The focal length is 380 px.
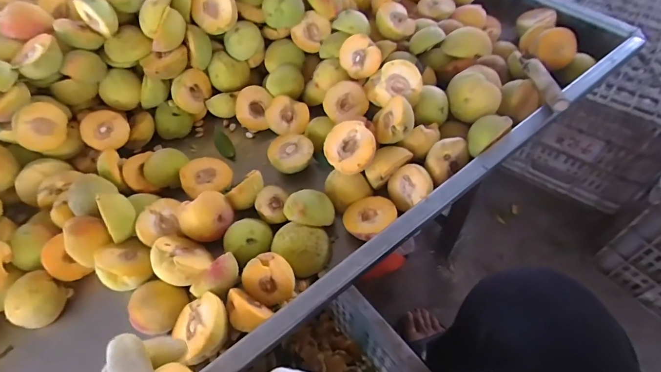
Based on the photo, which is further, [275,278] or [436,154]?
[436,154]

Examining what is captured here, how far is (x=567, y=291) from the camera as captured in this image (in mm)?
344

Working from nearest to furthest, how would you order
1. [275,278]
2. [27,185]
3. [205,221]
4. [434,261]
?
[275,278]
[205,221]
[27,185]
[434,261]

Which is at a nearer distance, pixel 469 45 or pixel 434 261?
pixel 469 45

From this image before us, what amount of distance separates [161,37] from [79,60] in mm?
113

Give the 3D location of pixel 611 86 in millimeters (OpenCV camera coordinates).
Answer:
(576, -204, 790)

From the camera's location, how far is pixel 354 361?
0.704m

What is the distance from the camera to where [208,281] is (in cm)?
39.0

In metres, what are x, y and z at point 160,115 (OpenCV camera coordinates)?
(-0.248, -0.102, 0.557)

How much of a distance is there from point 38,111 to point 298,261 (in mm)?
365

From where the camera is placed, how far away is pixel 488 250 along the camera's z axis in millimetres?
915

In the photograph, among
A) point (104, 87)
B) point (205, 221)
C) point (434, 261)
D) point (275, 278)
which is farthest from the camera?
point (434, 261)

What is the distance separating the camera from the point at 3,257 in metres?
0.416

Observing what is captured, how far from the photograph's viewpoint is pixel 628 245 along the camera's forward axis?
752 mm

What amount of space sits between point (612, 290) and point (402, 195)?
2.155ft

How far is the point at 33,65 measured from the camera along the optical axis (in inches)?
17.98

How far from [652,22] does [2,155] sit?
4.459 ft

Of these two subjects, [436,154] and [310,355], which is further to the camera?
[310,355]

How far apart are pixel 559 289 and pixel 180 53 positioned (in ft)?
1.736

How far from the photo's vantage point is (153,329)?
1.280 feet

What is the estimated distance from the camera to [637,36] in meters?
0.563

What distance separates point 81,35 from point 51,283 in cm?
32.0

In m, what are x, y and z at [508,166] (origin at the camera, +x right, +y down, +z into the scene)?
(0.465, -0.051, 1.003)
